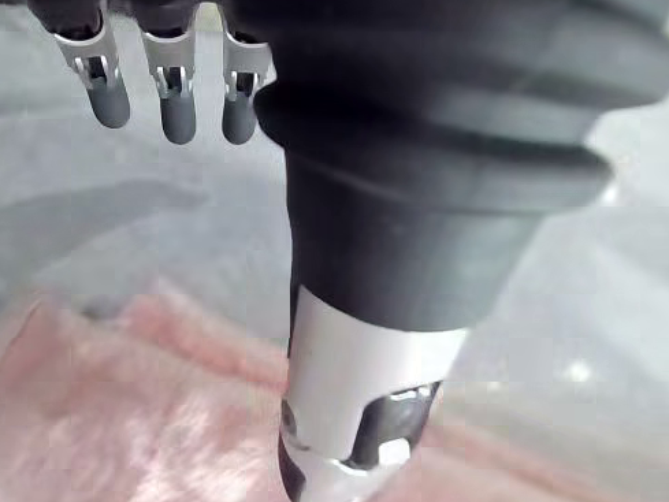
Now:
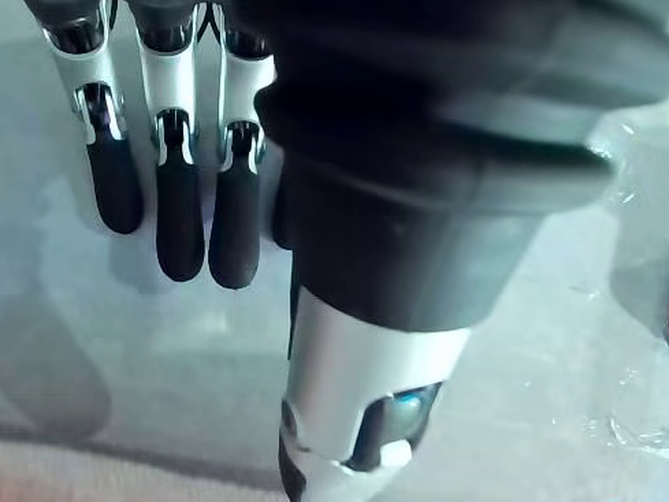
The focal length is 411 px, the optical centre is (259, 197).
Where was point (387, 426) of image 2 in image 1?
on the gripper
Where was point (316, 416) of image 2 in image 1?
on the gripper
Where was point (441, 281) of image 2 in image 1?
on the gripper
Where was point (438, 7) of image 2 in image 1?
on the gripper
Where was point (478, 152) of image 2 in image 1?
on the gripper
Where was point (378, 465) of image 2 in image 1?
on the gripper
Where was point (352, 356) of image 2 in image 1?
on the gripper
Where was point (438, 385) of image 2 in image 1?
on the gripper
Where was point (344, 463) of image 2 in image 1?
on the gripper
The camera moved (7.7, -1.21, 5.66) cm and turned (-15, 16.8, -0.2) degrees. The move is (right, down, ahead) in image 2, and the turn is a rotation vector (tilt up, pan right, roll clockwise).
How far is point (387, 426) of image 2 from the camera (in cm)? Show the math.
Same point in image 1: it moves with the camera, so can't triangulate
Depth by eye: about 7.7 cm
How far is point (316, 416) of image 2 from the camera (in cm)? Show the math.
Same point in image 1: it moves with the camera, so can't triangulate
Depth by eye: about 8.8 cm
